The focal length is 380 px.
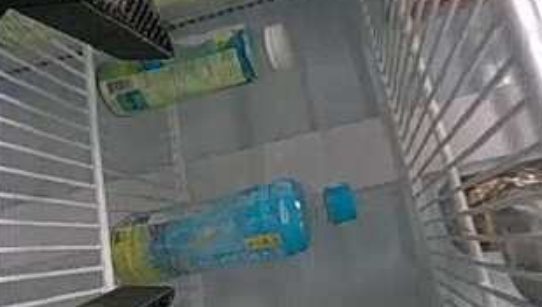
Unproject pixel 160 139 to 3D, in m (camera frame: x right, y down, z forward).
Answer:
(-0.146, -0.018, 0.530)

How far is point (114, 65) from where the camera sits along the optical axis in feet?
1.211

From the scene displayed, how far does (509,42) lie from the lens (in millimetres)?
122

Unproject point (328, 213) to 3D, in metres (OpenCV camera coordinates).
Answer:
(0.047, 0.048, 0.304)

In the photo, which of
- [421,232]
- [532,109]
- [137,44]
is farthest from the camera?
[421,232]

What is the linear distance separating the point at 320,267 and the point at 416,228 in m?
0.126

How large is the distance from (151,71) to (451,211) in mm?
290

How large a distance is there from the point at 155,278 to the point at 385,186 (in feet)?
0.911

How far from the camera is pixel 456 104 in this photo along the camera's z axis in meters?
0.449

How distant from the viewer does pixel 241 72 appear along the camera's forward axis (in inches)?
13.81

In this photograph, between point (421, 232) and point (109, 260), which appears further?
point (421, 232)

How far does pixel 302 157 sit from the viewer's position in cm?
48.4

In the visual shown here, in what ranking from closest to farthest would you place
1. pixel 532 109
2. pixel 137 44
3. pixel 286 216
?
pixel 532 109 < pixel 137 44 < pixel 286 216

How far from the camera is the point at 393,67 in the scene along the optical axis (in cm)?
39.3

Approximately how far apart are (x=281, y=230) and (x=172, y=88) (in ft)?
0.550

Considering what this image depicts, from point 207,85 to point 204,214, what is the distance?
121mm

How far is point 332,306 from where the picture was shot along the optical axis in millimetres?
443

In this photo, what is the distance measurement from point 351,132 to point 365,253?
15.1 cm

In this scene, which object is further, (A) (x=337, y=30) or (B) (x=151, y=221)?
(A) (x=337, y=30)

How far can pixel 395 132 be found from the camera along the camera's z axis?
17.94 inches

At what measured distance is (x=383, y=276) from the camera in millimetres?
438

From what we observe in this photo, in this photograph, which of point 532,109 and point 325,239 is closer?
point 532,109

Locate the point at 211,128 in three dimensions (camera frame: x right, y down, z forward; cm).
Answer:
(-7.9, -3.3, 52.8)
